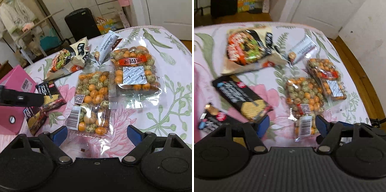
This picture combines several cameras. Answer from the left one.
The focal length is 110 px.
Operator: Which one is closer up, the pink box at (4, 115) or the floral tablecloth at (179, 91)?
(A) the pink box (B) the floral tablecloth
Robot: B
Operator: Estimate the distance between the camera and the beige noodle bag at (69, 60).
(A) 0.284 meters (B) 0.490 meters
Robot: A
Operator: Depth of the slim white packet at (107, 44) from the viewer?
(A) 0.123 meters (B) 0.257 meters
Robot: B
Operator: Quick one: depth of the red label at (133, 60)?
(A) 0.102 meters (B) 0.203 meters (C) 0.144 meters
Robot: B
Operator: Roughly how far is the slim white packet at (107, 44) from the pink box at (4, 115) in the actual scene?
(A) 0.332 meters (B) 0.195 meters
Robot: A
